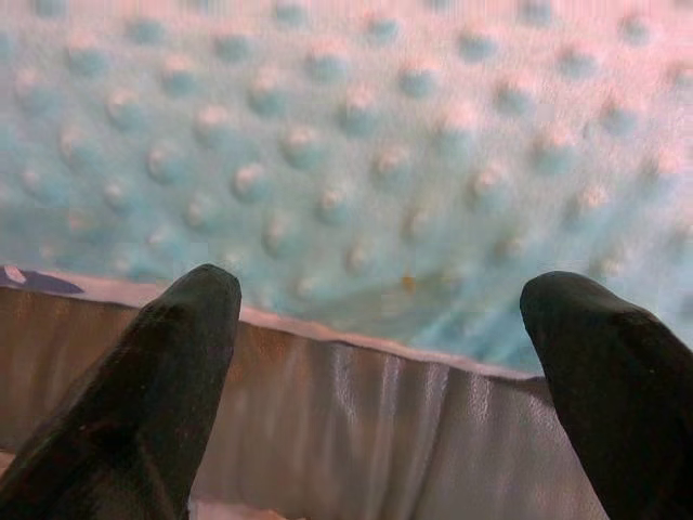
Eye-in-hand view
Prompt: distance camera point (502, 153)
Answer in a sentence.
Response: The range from the camera to point (502, 153) is 11.4 centimetres.

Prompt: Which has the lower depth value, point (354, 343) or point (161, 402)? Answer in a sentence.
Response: Of point (354, 343) and point (161, 402), the lower depth value goes to point (161, 402).

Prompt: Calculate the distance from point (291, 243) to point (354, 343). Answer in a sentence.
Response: The distance from point (291, 243) to point (354, 343) is 4.6 centimetres.

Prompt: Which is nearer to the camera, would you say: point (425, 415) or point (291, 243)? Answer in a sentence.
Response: When point (425, 415) and point (291, 243) are compared by distance to the camera, the closer is point (291, 243).

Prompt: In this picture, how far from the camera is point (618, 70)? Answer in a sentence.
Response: Point (618, 70) has a depth from the camera of 11.1 centimetres.

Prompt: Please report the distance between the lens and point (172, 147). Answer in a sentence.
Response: The camera sees point (172, 147) at a depth of 12.4 centimetres.

